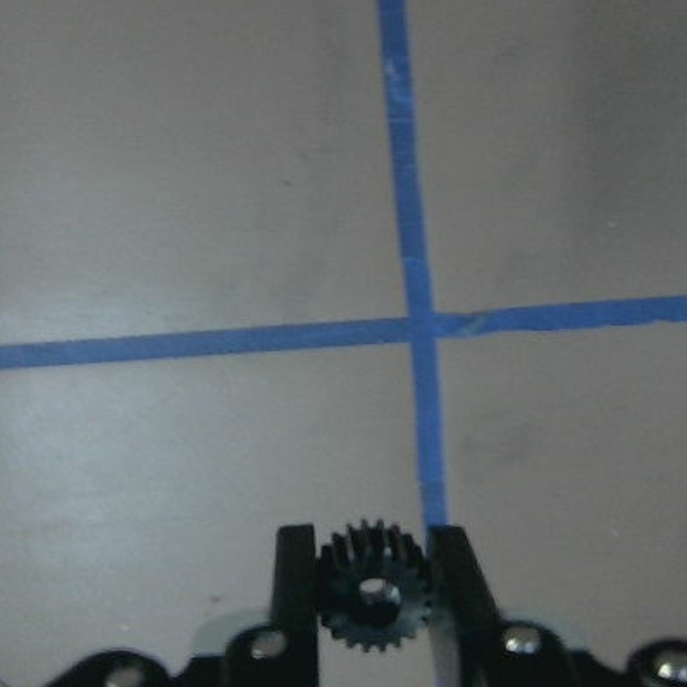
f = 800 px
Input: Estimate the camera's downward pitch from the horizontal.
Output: 74°.
